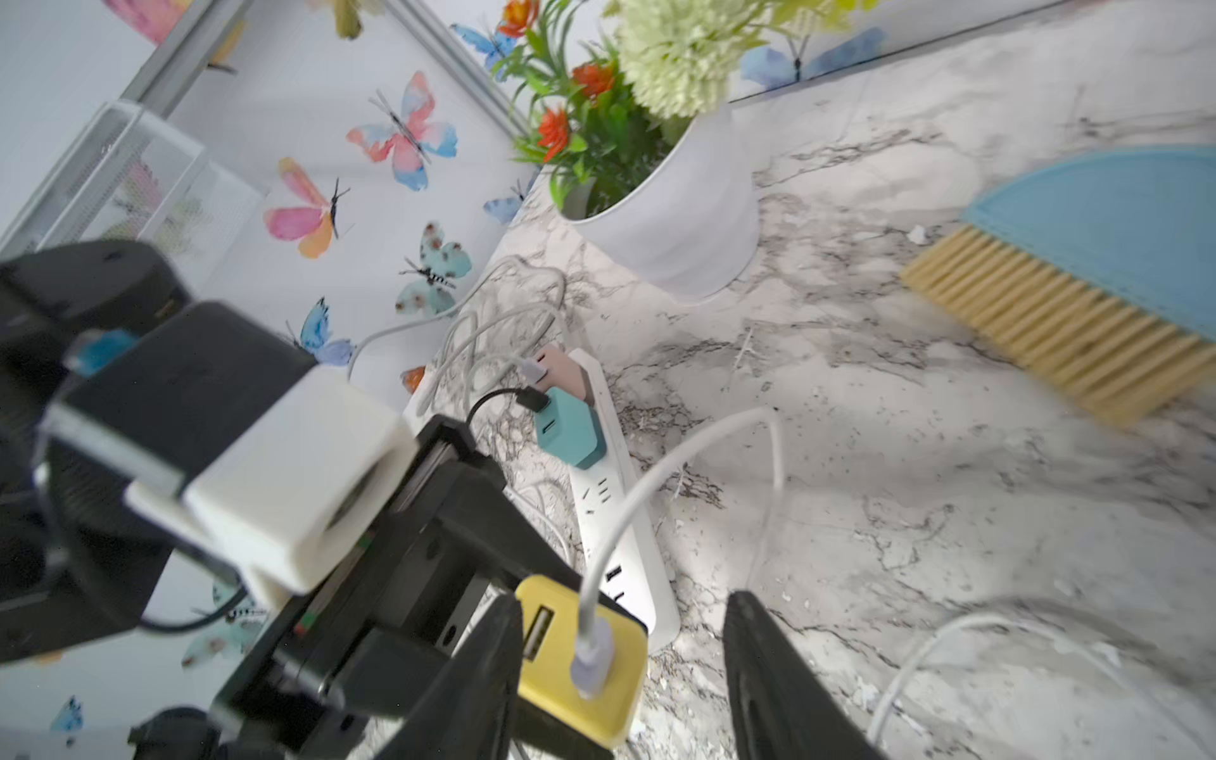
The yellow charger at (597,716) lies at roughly 3.9 inches from the camera.
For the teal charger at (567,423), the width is 2.1 inches.
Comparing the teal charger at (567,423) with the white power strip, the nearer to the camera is the white power strip.
